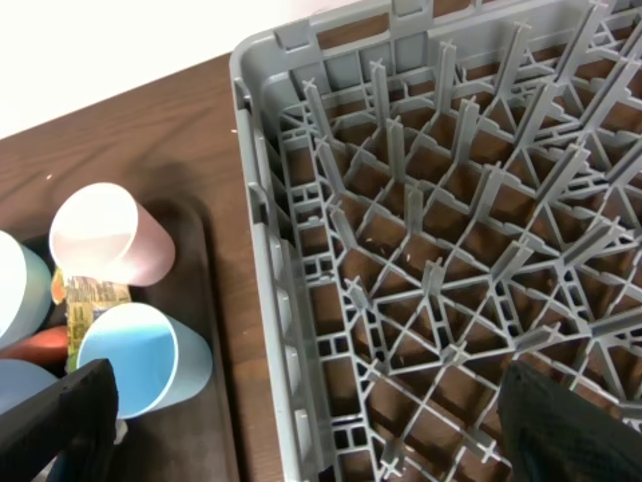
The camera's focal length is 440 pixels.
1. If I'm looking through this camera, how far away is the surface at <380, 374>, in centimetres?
32.3
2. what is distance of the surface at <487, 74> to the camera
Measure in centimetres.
39.0
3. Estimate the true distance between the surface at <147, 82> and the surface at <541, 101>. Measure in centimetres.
40.4
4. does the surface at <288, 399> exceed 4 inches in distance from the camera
Yes
